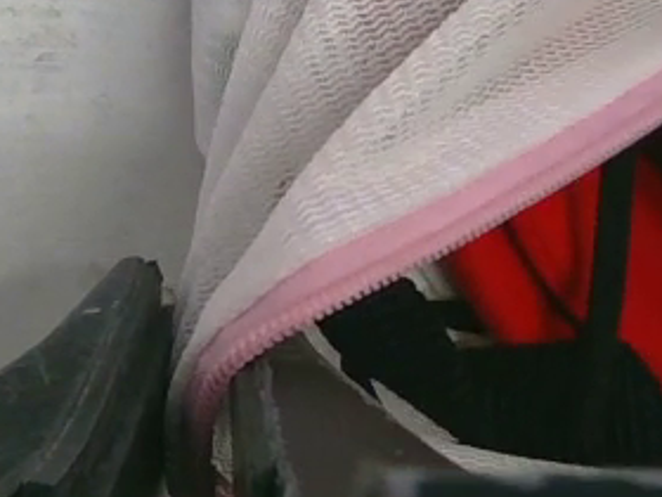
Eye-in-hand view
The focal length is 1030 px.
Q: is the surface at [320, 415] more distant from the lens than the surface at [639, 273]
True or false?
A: False
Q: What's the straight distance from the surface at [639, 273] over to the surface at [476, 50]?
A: That's roughly 68mm.
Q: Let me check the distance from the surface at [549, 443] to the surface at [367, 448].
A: Around 78mm, point to point.
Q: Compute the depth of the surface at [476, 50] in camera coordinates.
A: Maybe 119mm.
